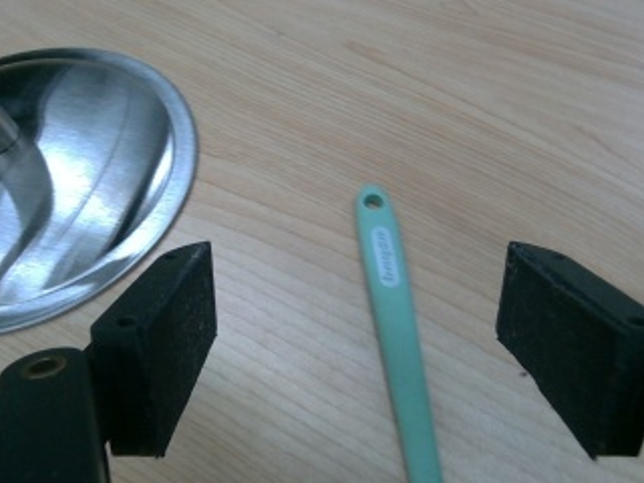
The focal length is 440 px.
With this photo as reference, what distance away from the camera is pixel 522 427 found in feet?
0.460

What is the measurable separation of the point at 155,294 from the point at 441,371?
10.7 cm

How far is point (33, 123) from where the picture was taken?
0.191 metres

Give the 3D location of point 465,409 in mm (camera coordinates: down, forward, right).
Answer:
(55, 142, 47)

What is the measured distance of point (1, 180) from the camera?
6.87 inches

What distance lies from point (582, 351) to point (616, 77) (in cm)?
19.8

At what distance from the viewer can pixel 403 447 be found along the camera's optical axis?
134mm

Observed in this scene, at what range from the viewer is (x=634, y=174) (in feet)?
0.616

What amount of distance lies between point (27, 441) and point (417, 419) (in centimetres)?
11.0

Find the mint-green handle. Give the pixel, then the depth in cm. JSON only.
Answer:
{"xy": [395, 320], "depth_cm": 14.9}

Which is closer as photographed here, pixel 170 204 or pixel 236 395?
pixel 236 395

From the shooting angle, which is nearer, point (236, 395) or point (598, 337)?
point (598, 337)

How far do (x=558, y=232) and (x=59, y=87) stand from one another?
228 millimetres

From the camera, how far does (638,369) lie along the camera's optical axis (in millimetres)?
68

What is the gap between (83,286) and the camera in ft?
0.517

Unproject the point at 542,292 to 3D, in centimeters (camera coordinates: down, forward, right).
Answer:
(1.0, 8.5, 4.3)

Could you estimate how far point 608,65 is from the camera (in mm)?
218

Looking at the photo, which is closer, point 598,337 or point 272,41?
point 598,337
